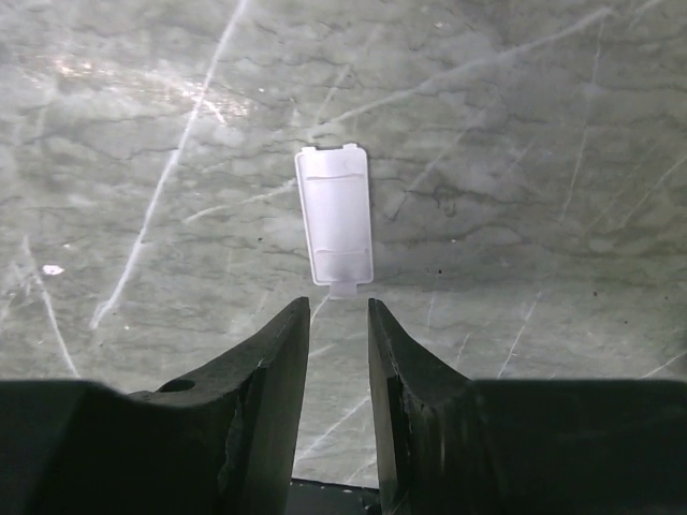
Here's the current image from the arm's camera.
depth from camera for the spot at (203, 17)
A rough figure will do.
approx. 12 cm

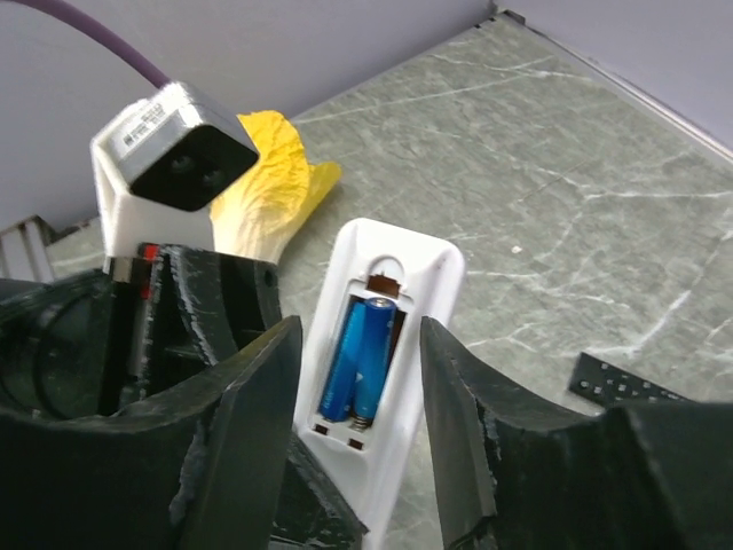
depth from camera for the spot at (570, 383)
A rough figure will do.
approx. 40 cm

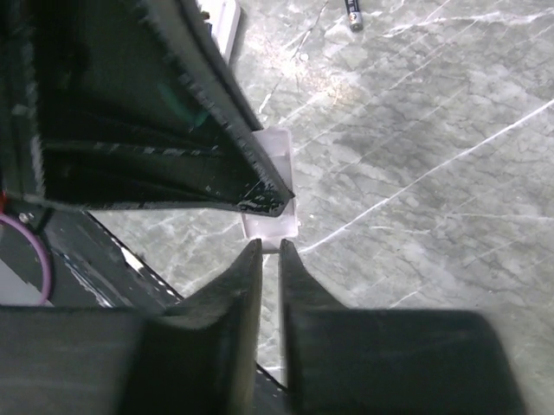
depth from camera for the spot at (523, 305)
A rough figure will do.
approx. 25 cm

